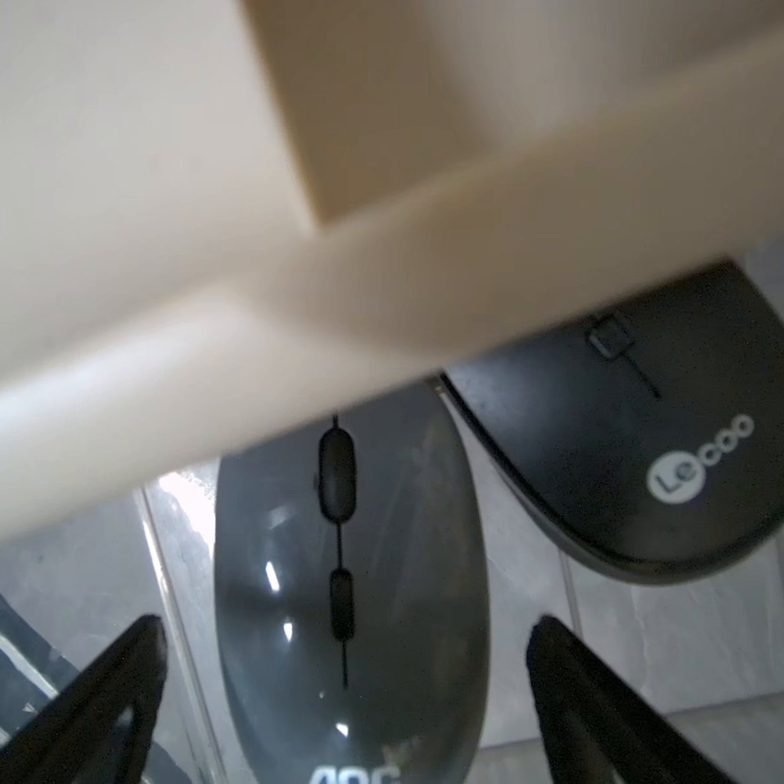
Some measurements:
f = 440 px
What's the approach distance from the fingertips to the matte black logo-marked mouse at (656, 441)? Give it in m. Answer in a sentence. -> Along the tool axis, the matte black logo-marked mouse at (656, 441) sits beyond the tool tip by 0.007 meters.
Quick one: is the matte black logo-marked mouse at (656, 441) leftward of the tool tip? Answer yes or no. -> no
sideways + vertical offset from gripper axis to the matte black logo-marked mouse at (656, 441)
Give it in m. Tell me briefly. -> Move 0.057 meters to the right and 0.044 meters up.
